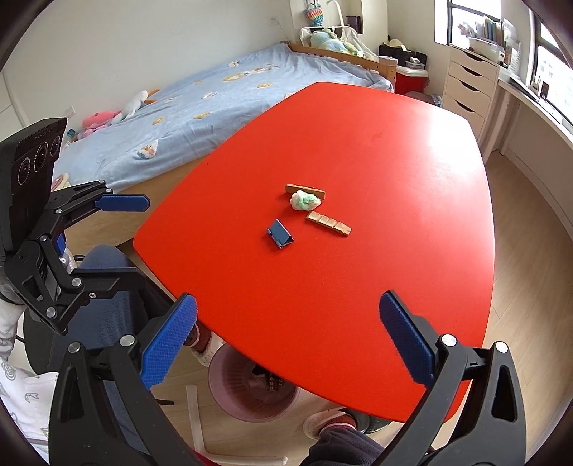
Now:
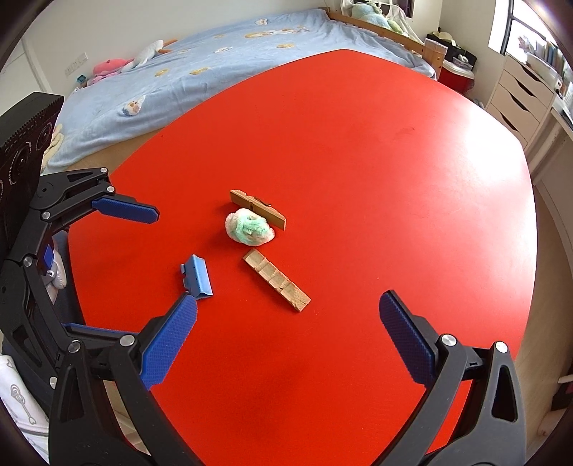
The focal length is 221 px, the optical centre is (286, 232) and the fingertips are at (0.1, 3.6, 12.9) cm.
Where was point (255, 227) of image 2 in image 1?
[309, 198]
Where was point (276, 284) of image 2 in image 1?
[330, 224]
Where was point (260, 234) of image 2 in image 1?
[313, 201]
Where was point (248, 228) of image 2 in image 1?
[305, 199]
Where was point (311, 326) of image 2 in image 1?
[356, 241]
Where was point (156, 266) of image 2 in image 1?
[246, 237]
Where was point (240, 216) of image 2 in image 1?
[299, 194]
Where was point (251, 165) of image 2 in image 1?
[289, 171]
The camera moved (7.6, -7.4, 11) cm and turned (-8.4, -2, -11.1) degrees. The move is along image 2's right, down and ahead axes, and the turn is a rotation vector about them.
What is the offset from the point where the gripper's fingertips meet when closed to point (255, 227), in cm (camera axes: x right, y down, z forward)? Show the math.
In image 1: (309, 198)
Lens distortion: small
Corrected for the turn = (309, 198) rotated by (8.4, 2, 11.1) degrees = (327, 170)
Shift in x = 327 - 255 = 72 px
Pixels from centre = 327 - 286 = 41 px
Depth = (focal length · move right - pixels from centre · move ahead) / shift = (221 · 7.6 - 41 · 11) / 72 = (1679.6 - 451) / 72 = 1228.6 / 72 = 17.1 cm
Right of the camera = (x - centre x) · depth / focal length = (255 - 286) · 17.1 / 221 = -2.4 cm
Down from the camera = (y - centre y) · depth / focal length = (227 - 232) · 17.1 / 221 = -0.4 cm
From the fingertips = (right, down, depth) - fingertips = (-2.4, -0.4, 17.1) - (0.1, 3.6, 12.9) = (-2.5, -4.0, 4.2) cm
Between the fingers? no
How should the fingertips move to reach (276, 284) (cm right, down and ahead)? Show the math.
In image 1: (330, 224)
Lens distortion: small
Corrected for the turn = (330, 224) rotated by (8.4, 2, 11.1) degrees = (343, 201)
Shift in y = 201 - 284 = -83 px
Pixels from centre = 201 - 232 = -31 px
Depth = (focal length · move down - pixels from centre · move ahead) / shift = (221 · (-7.4) - (-31) · 11) / (-83) = (-1635.4 - (-341)) / (-83) = -1294.4 / (-83) = 15.6 cm
Right of the camera = (x - centre x) · depth / focal length = (276 - 286) · 15.6 / 221 = -0.7 cm
Down from the camera = (y - centre y) · depth / focal length = (284 - 232) · 15.6 / 221 = 3.7 cm
From the fingertips = (right, down, depth) - fingertips = (-0.7, 3.7, 15.6) - (0.1, 3.6, 12.9) = (-0.8, 0.1, 2.7) cm
Between the fingers? no
